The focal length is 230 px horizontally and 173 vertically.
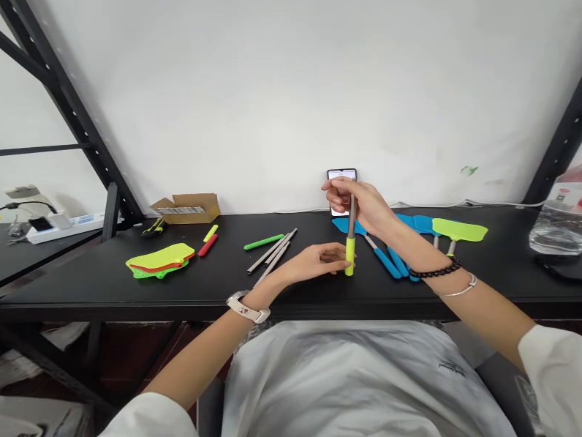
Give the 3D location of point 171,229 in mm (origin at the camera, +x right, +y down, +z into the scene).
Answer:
(-329, 39, 660)

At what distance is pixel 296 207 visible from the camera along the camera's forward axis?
27.46 inches

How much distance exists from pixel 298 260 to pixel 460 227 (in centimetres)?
40.9

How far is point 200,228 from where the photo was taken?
2.106ft

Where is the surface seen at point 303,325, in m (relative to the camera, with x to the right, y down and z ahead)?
(0.026, 0.286, 0.489)

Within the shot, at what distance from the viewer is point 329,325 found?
486 mm

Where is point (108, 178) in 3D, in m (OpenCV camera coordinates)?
(-0.509, -0.151, 0.667)

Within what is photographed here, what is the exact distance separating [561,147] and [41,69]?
119.0 centimetres

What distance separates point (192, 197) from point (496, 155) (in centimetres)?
83.2

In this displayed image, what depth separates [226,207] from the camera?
72.2cm

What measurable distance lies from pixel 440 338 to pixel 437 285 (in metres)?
0.28

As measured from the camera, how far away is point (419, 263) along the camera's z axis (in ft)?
0.90

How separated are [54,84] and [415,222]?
2.993 ft

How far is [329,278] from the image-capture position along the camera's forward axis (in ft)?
1.34

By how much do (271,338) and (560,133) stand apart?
33.81 inches

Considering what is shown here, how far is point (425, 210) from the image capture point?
0.65 m

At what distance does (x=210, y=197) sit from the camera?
0.68 meters

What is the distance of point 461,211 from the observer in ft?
2.07
